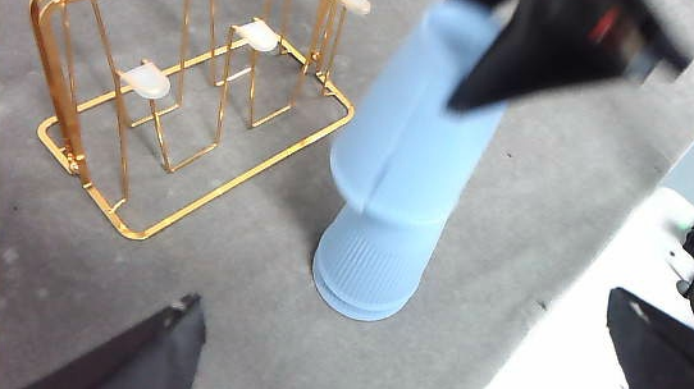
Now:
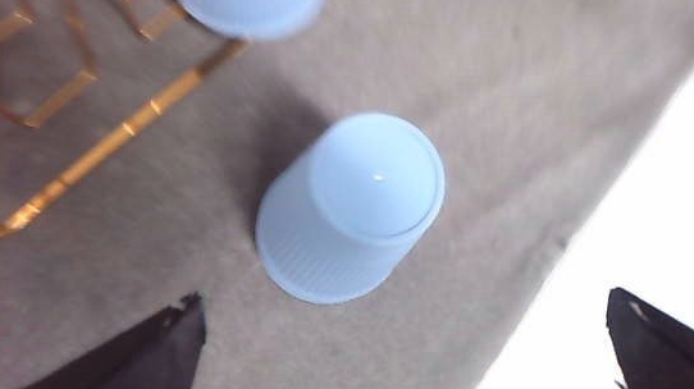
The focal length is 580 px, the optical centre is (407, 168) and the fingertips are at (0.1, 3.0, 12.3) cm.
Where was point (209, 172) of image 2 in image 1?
[285, 217]
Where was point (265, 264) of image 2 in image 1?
[317, 284]
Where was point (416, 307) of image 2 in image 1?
[427, 335]
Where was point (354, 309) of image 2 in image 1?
[379, 327]
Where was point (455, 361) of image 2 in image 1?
[455, 379]
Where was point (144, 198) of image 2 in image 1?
[238, 228]
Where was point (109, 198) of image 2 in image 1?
[215, 225]
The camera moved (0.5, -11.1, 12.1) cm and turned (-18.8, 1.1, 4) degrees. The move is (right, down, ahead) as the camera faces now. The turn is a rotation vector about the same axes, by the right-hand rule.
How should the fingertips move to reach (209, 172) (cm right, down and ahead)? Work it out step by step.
Same point in image 1: (285, 217)
Lens distortion: small
Without the rotation = (285, 217) rotated by (18.8, -1.1, -4) degrees = (267, 33)
Parallax in y = 33 - 172 = -139 px
Pixels from centre = 33 - 168 = -135 px
Depth = (focal length · move down - pixels from centre · move ahead) / parallax = (580 · (-11.1) - (-135) · 12.1) / (-139) = (-6438 - (-1633.5)) / (-139) = -4804.5 / (-139) = 34.6 cm
Right of the camera = (x - centre x) · depth / focal length = (209 - 407) · 34.6 / 580 = -11.8 cm
Down from the camera = (y - centre y) · depth / focal length = (172 - 168) · 34.6 / 580 = 0.2 cm
From the fingertips = (right, down, depth) - fingertips = (-11.8, 0.2, 34.6) - (0.1, 3.0, 12.3) = (-11.9, -2.8, 22.3) cm
Between the fingers? no
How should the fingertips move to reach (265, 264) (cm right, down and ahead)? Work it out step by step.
Same point in image 1: (317, 284)
Lens distortion: small
Without the rotation = (317, 284) rotated by (18.8, -1.1, -4) degrees = (308, 98)
Parallax in y = 98 - 264 = -166 px
Pixels from centre = 98 - 168 = -70 px
Depth = (focal length · move down - pixels from centre · move ahead) / parallax = (580 · (-11.1) - (-70) · 12.1) / (-166) = (-6438 - (-847)) / (-166) = -5591 / (-166) = 33.7 cm
Right of the camera = (x - centre x) · depth / focal length = (265 - 407) · 33.7 / 580 = -8.3 cm
Down from the camera = (y - centre y) · depth / focal length = (264 - 168) · 33.7 / 580 = 5.6 cm
From the fingertips = (right, down, depth) - fingertips = (-8.3, 5.6, 33.7) - (0.1, 3.0, 12.3) = (-8.4, 2.6, 21.4) cm
Between the fingers? no
